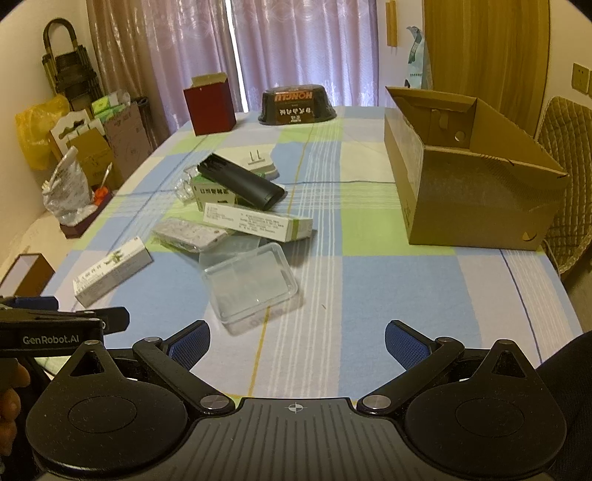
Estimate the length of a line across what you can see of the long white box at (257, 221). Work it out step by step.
Actual size ≈ 2.7 cm
Opposite edges: (255, 235), (259, 211)
Size in pixels = sqrt((259 - 255)^2 + (235 - 211)^2) = 24 px
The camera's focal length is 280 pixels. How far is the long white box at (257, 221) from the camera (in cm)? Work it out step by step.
Depth = focal length * actual size / size in pixels = 280 * 2.7 / 24 = 31.5 cm
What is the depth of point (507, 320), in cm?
22.9
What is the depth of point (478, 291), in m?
0.262
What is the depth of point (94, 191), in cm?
108.0
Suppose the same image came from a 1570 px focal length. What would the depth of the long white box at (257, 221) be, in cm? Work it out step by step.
Depth = focal length * actual size / size in pixels = 1570 * 2.7 / 24 = 176.6 cm
